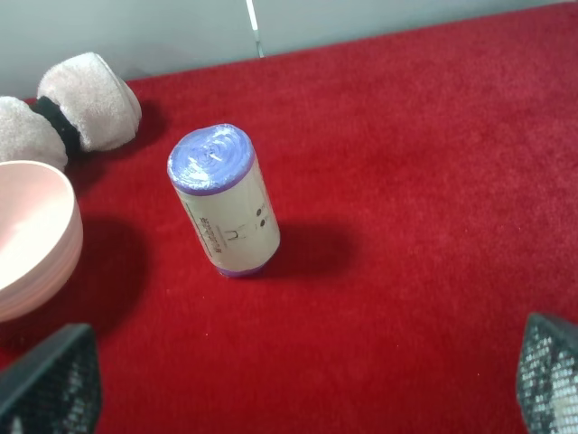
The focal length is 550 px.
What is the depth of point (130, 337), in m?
0.44
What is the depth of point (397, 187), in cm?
50.0
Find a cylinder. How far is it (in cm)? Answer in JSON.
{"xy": [225, 199], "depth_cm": 38.4}
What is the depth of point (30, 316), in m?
0.47
